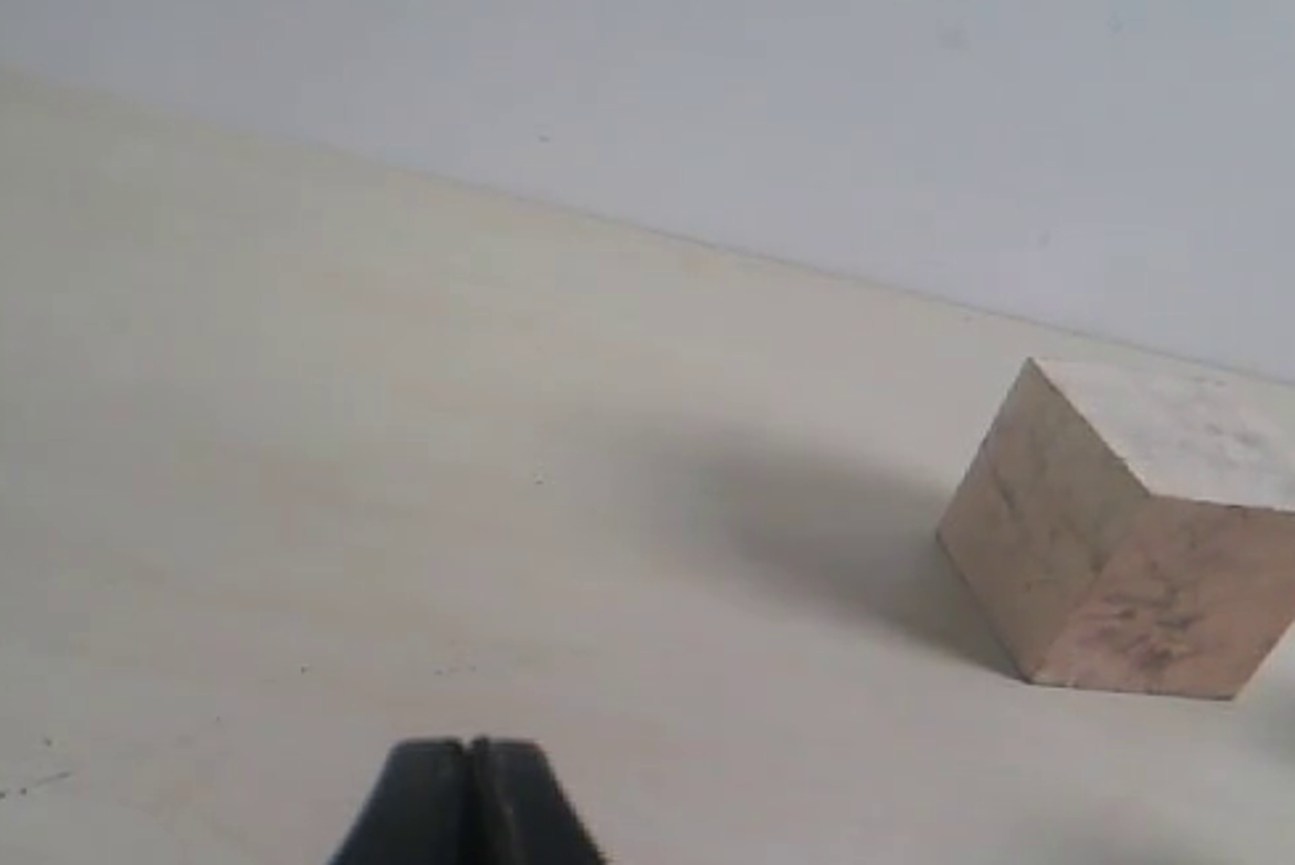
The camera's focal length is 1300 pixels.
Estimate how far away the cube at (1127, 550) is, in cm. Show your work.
Actual size ≈ 10.3 cm
Edges: (1115, 689), (1144, 370)
Apparent size = √((1144 − 1115)² + (689 − 370)²) = 320 px
Distance = focal length × actual size ÷ apparent size = 1300 × 10.3 ÷ 320 = 41.8 cm
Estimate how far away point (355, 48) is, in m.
0.648
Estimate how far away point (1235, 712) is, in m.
0.427
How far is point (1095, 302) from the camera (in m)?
0.668
